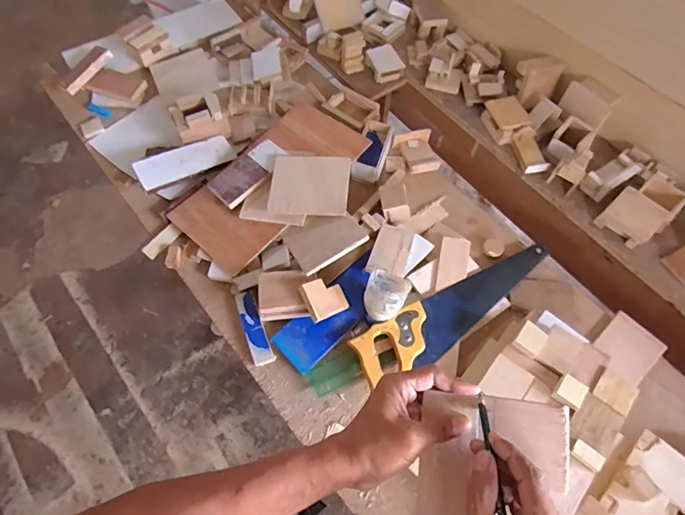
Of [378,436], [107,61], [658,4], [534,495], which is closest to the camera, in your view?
[534,495]

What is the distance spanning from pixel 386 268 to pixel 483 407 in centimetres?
37.0

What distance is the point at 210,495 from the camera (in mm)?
355

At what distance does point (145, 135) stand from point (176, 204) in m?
0.23

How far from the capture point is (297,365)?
670mm

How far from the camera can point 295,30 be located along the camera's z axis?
1.02m

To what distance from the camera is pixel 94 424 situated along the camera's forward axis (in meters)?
1.33

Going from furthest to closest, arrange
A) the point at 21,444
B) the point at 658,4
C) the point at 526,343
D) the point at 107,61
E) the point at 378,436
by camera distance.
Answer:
the point at 21,444, the point at 107,61, the point at 658,4, the point at 526,343, the point at 378,436

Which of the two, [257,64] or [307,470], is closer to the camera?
[307,470]

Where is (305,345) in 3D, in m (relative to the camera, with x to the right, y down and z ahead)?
(-0.059, 0.141, 0.684)

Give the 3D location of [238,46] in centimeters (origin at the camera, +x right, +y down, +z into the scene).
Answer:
(-24.4, -49.7, 100.1)

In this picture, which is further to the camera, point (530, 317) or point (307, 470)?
point (530, 317)

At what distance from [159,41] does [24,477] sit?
4.170 feet

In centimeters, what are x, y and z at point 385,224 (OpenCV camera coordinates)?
(7.9, -6.1, 77.7)

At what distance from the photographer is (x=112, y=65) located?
933 mm

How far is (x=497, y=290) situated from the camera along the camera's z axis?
0.73 metres

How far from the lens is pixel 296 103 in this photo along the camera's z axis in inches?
35.14

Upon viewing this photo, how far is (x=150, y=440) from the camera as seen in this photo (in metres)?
1.34

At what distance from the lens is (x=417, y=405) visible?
0.41m

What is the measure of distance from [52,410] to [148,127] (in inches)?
40.02

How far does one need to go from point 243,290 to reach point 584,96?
0.75 metres

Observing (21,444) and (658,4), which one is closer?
(658,4)

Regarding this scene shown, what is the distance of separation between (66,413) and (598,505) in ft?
4.80
